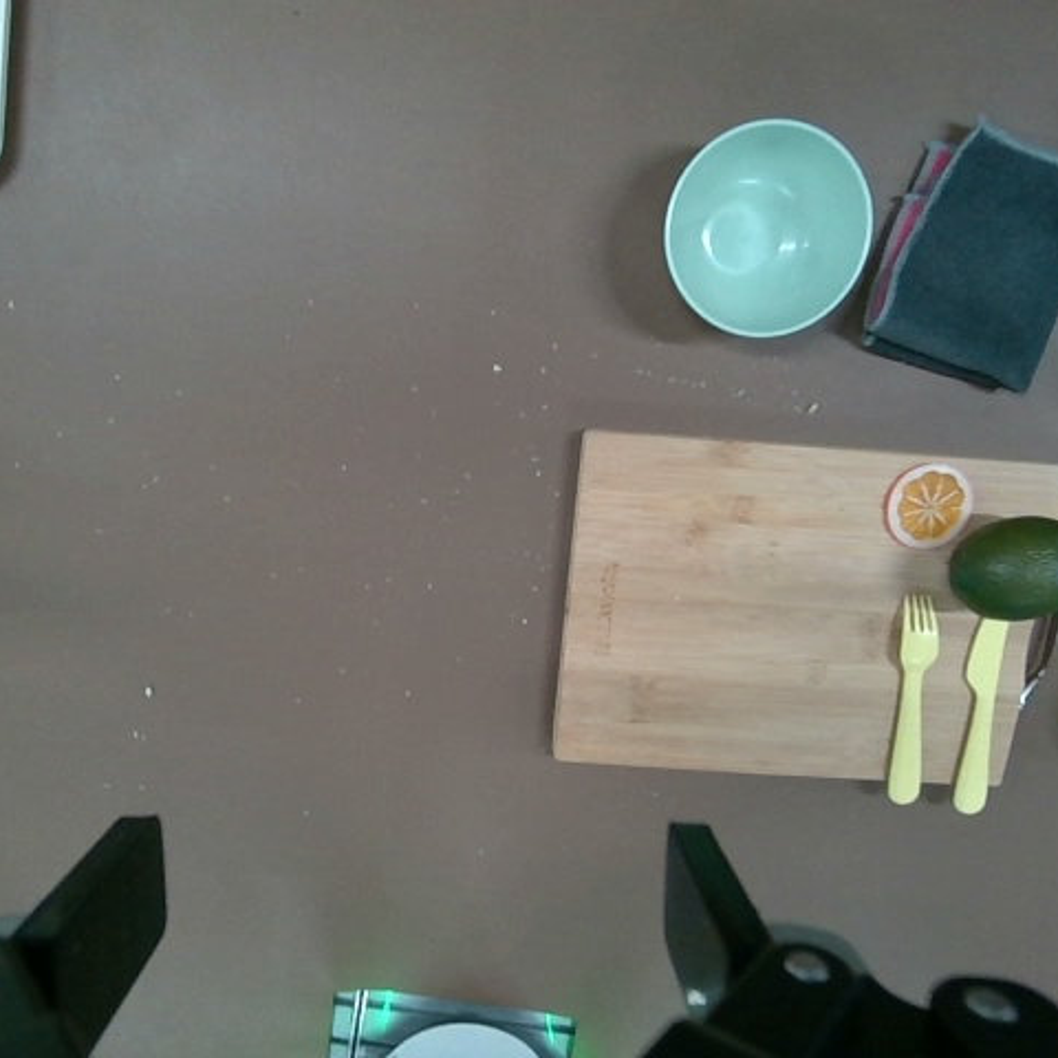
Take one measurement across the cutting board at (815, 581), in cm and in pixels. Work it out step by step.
Real size ≈ 23.6 cm
Opposite edges: (802, 774), (825, 449)
Apparent size = √((825 - 802)² + (774 - 449)²) = 326 px
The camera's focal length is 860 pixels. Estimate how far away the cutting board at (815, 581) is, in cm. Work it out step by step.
Distance = focal length · real size / apparent size = 860 · 23.6 / 326 = 62.3 cm
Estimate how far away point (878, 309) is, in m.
0.53
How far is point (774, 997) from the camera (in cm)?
9.9
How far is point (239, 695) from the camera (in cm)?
61.6
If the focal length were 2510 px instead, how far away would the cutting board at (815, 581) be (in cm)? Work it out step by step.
Distance = focal length · real size / apparent size = 2510 · 23.6 / 326 = 181.7 cm
